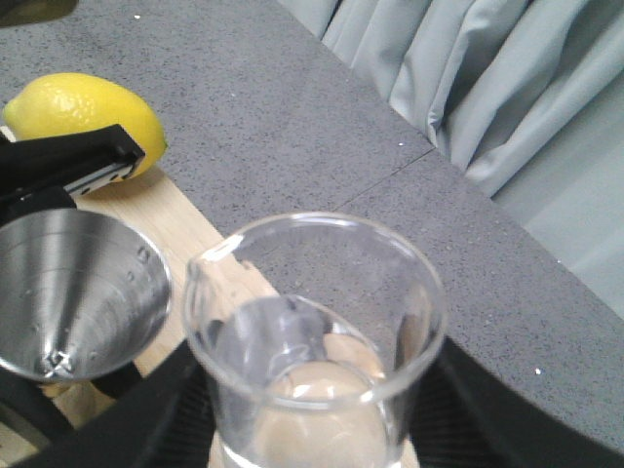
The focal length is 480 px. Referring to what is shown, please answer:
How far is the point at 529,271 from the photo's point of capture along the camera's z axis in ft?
1.608

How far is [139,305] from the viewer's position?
0.450 feet

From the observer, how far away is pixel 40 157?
17.5cm

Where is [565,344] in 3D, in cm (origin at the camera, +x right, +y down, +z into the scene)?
(22.9, 11.1, 44.3)

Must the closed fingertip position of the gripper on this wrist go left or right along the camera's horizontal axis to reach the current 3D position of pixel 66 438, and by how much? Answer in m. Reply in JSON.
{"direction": "left", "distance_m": 0.036}

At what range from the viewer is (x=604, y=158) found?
1.614ft

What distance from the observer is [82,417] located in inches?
8.81

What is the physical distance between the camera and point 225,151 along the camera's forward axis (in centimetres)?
40.7

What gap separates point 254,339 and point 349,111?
43.5cm

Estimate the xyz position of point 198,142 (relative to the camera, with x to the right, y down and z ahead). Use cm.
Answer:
(-9.8, -6.8, 40.0)

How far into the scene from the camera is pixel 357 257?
11.0 cm

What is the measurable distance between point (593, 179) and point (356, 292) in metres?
0.481

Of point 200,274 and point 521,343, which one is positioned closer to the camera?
point 200,274

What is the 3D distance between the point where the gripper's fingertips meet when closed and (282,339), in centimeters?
2.0

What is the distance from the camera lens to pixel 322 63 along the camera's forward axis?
0.569m

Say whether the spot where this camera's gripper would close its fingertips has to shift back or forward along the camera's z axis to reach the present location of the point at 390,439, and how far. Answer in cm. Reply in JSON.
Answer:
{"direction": "back", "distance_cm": 1.7}

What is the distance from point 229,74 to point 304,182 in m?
0.145

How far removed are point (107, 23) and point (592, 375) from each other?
0.545 m

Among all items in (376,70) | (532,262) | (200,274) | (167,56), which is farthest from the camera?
(376,70)

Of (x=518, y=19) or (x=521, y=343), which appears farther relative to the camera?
(x=518, y=19)

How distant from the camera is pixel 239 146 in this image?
418mm

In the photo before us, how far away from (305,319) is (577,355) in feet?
1.307

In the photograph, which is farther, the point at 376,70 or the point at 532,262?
the point at 376,70

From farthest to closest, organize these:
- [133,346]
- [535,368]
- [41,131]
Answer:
1. [535,368]
2. [41,131]
3. [133,346]

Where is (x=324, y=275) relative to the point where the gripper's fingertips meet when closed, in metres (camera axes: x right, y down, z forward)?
(0.001, -0.019, 0.000)

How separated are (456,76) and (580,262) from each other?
9.46 inches

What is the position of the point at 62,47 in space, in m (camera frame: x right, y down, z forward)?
(-0.211, -0.147, 0.401)
